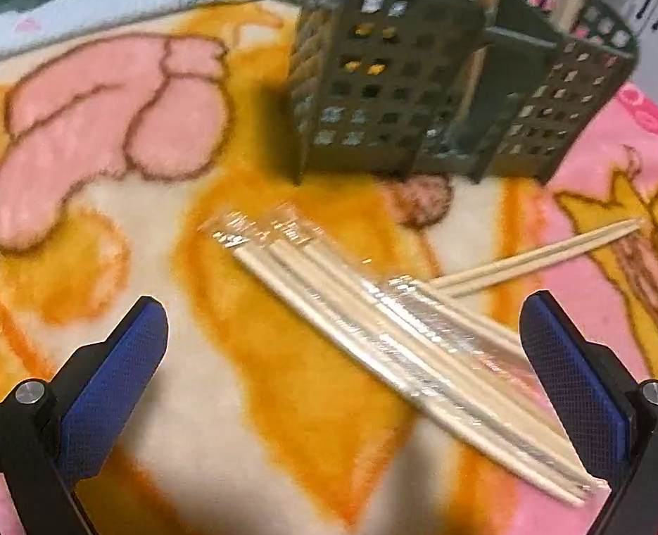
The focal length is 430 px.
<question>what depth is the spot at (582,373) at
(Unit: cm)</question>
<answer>7.9</answer>
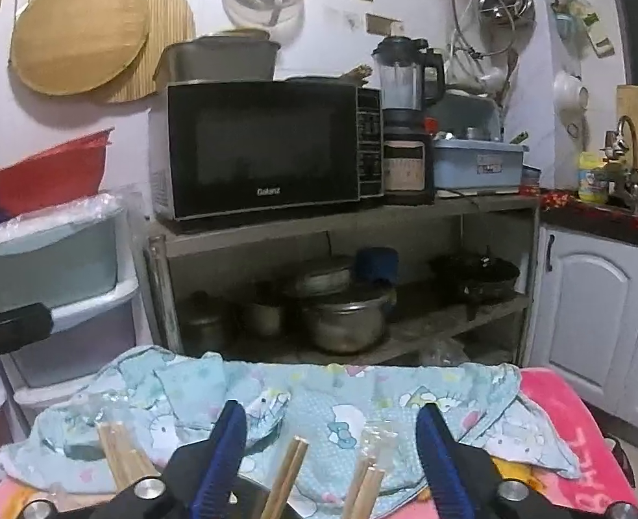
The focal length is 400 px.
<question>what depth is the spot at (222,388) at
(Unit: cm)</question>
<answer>51.0</answer>
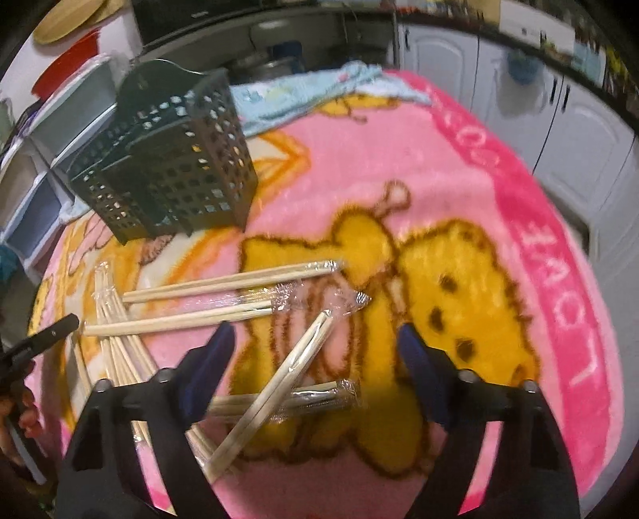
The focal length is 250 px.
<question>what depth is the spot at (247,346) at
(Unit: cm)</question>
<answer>14.6</answer>
